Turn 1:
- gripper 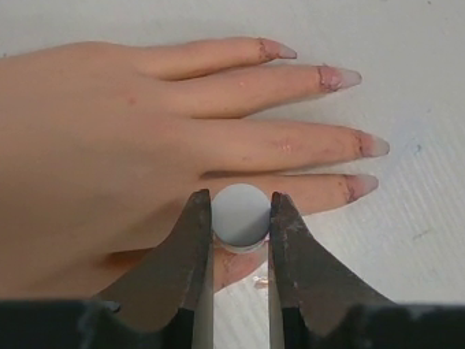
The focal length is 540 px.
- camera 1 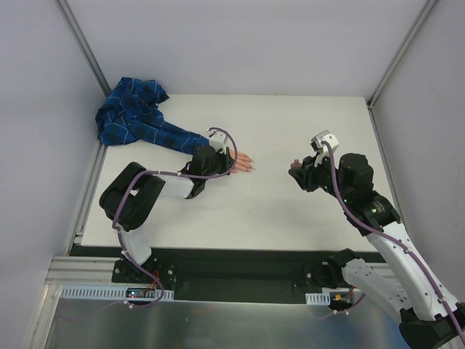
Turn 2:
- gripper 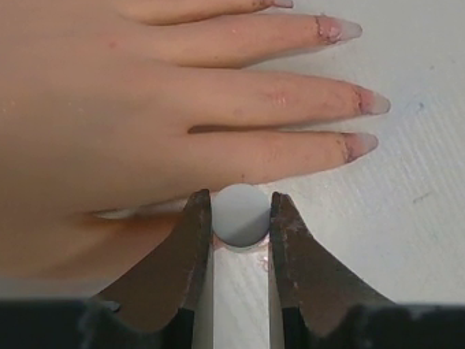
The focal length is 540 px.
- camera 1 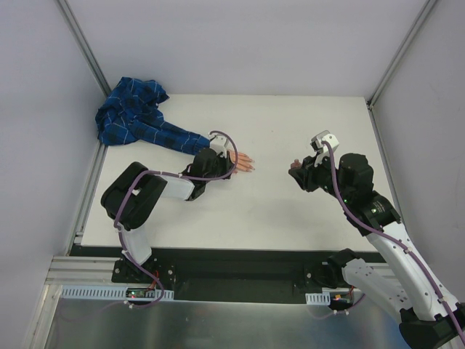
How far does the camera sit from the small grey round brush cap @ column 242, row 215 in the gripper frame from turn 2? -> Roughly 12.9 centimetres
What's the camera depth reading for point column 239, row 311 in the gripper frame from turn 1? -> Roughly 19.5 centimetres
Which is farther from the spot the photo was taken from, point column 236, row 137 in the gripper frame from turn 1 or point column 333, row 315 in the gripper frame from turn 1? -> Point column 236, row 137 in the gripper frame from turn 1
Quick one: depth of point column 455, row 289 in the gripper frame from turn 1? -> Roughly 21.7 centimetres
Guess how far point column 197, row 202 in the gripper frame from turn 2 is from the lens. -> Roughly 13.7 centimetres
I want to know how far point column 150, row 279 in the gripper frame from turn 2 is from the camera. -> Roughly 8.9 centimetres
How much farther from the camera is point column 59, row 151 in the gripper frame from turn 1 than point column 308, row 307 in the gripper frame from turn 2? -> 8.0 centimetres
